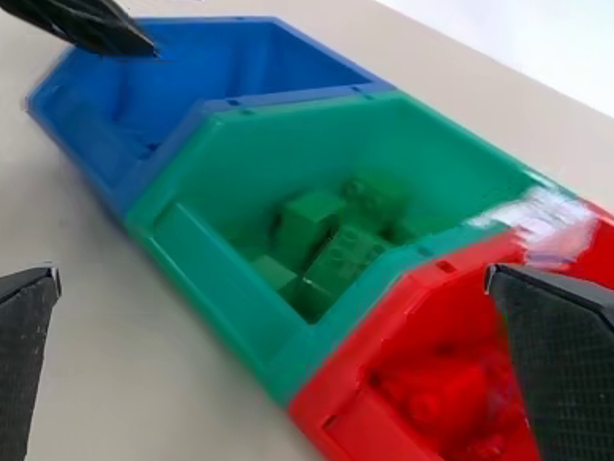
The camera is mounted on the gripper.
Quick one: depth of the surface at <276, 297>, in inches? 9.6 in
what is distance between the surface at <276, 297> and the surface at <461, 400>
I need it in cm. 7.6 cm
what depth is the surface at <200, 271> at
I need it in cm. 26.1 cm
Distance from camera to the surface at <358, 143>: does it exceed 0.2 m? yep
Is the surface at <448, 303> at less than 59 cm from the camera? yep
